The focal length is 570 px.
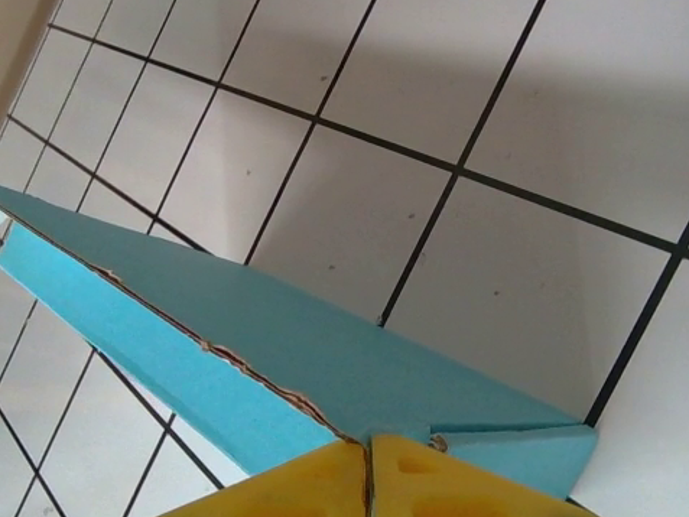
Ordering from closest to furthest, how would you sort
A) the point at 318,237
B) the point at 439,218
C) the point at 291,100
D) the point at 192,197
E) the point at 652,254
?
the point at 652,254
the point at 439,218
the point at 318,237
the point at 291,100
the point at 192,197

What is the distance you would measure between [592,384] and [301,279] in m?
0.154

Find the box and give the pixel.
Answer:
(256,325)

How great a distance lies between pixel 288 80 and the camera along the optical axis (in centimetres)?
34.8

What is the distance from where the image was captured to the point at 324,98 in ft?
1.069

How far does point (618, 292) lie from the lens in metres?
0.212

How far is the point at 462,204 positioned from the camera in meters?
0.259

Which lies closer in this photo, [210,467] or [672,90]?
[672,90]

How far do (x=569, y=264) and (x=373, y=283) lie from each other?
92mm

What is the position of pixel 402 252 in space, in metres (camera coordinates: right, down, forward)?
(0.028, -0.003, 0.272)

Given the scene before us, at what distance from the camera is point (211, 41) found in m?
0.404

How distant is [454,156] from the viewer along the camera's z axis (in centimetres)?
26.8

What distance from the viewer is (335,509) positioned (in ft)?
0.222

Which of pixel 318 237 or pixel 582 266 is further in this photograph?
pixel 318 237

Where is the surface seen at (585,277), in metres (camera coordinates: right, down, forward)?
(0.094, 0.008, 0.221)

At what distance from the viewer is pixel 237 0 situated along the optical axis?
39.7cm

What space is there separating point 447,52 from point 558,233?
4.43 inches

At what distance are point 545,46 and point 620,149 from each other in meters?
0.063
